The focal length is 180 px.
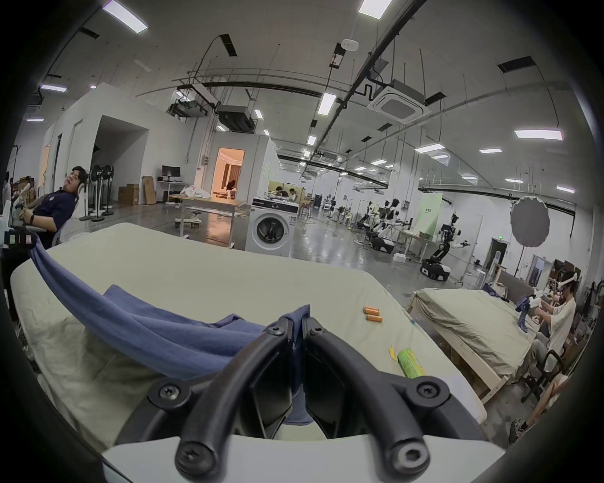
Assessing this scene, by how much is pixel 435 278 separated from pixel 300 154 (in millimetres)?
7677

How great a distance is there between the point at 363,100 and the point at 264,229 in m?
6.356

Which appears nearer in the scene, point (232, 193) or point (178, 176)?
point (178, 176)

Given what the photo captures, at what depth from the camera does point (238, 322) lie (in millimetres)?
468

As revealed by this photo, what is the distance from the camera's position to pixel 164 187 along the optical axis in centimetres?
487.5

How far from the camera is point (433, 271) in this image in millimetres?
3181

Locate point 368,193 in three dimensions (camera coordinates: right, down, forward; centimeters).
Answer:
(317.6, -230.0, 796.0)

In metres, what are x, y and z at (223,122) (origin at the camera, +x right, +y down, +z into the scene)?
(-2.784, -4.261, 5.032)

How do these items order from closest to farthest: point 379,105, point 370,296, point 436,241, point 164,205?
1. point 370,296
2. point 379,105
3. point 436,241
4. point 164,205

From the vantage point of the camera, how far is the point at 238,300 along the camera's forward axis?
619 mm

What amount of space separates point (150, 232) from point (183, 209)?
53.28 inches

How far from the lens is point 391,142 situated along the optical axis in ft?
22.270

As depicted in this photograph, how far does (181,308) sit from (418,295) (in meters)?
1.750

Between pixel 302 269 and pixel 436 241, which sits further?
pixel 436 241

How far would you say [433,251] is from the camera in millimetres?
4195

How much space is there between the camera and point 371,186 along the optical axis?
25.432ft

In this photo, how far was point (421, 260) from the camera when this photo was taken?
4497mm

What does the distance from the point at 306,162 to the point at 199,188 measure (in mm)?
6621

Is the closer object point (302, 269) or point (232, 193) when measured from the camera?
point (302, 269)

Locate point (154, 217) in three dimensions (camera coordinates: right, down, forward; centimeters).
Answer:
(-342.8, -57.9, 319.5)

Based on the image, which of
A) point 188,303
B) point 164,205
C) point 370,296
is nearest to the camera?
point 188,303

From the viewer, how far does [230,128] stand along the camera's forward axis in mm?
5570

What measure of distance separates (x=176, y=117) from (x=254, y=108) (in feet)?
12.806
